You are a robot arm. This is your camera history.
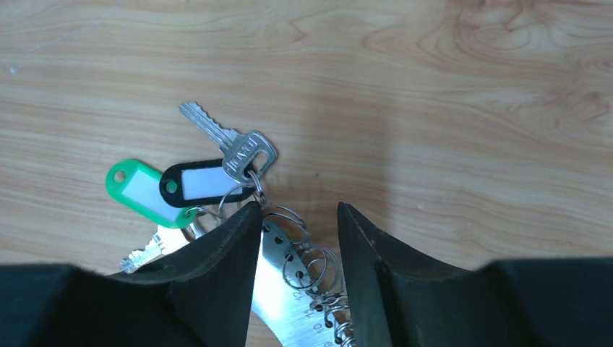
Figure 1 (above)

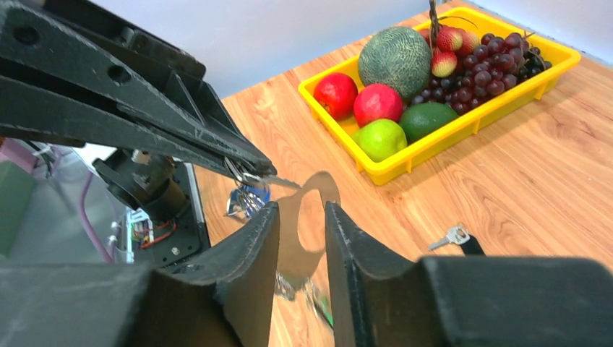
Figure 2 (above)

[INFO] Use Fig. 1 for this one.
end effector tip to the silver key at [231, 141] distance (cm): 4.3
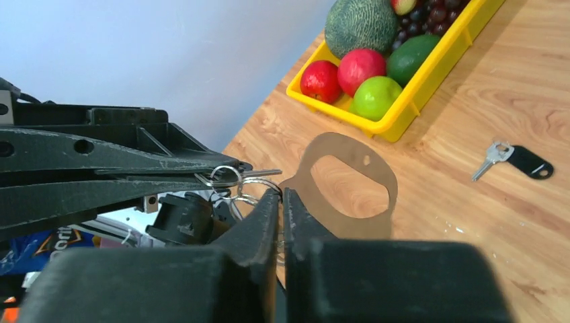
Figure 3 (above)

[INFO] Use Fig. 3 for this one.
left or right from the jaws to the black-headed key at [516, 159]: right
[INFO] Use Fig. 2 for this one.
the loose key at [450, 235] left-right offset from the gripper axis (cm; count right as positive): +19.2
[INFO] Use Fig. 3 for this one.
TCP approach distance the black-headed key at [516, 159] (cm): 11.4
